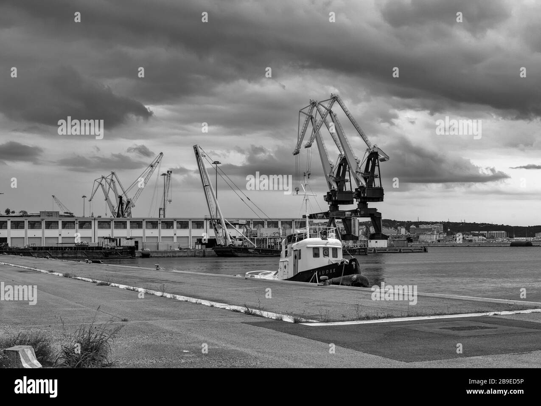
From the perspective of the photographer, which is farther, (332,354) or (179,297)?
(179,297)

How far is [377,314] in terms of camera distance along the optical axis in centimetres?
1721

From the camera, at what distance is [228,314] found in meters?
17.4

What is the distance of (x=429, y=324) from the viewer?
15222mm

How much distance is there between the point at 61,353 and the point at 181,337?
3335mm

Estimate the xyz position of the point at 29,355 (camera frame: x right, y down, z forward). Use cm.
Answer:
(-376, 237, 868)

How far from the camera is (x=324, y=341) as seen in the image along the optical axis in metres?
12.5

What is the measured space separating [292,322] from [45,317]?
7.11 metres

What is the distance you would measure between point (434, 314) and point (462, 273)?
2565 inches

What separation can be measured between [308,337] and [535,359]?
4.83 m

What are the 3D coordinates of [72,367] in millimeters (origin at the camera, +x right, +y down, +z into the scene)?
(-3090, 2578, 8702)

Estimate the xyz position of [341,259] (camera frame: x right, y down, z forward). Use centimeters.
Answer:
(526, 415, 4111)

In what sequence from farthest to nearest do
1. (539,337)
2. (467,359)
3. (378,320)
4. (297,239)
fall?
(297,239), (378,320), (539,337), (467,359)

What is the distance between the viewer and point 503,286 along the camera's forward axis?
52.2 metres

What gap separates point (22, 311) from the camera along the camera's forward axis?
17354 millimetres

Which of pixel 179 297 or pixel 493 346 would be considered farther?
pixel 179 297

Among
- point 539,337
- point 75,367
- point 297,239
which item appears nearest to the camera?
point 75,367

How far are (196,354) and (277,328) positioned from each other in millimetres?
4071

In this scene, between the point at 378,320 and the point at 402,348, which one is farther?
the point at 378,320

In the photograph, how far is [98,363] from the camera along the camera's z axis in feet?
30.0

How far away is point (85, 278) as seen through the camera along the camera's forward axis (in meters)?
34.7

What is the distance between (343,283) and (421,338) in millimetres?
23813

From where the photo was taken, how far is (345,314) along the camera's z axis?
17365mm
